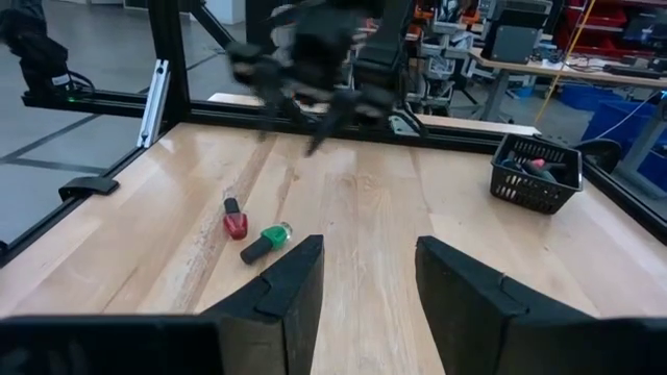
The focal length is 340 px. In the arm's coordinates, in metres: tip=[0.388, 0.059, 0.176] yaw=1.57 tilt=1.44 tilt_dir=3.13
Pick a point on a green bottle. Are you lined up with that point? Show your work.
Green bottle: pixel (274, 235)
Going straight down, the gripper lands: below the image
Gap right in the image ≈ -0.066 m
Gap up in the image ≈ 0.200 m
Image right, in the arm's axes = (cos(yaw), sin(yaw)) = (cos(1.57), sin(1.57)) = (0.001, 1.000)
Image up, in the arm's axes = (-sin(yaw), cos(yaw)) = (-1.000, 0.001)
Move = gap right × image right + gap up × image up = -0.066 × (0.001, 1.000) + 0.200 × (-1.000, 0.001) = (-0.200, -0.066) m
New position = tip + move = (0.388, 0.059) + (-0.200, -0.066) = (0.188, -0.007) m
Length of the move = √((-0.200)² + (-0.066)²) = 0.211 m
Lined up (within 0.02 m)? 0.211 ≥ 0.02, so no
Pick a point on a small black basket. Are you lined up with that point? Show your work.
Small black basket: pixel (519, 188)
Going straight down, the gripper lands: below the image
Gap right in the image ≈ 0.247 m
Gap up in the image ≈ 0.318 m
Image right, in the arm's axes = (cos(yaw), sin(yaw)) = (cos(1.57), sin(1.57)) = (0.001, 1.000)
Image up, in the arm's axes = (-sin(yaw), cos(yaw)) = (-1.000, 0.001)
Move = gap right × image right + gap up × image up = 0.247 × (0.001, 1.000) + 0.318 × (-1.000, 0.001) = (-0.318, 0.247) m
New position = tip + move = (0.388, 0.059) + (-0.318, 0.247) = (0.070, 0.306) m
Length of the move = √((-0.318)² + 0.247²) = 0.403 m
Lined up (within 0.02 m)? 0.403 ≥ 0.02, so no
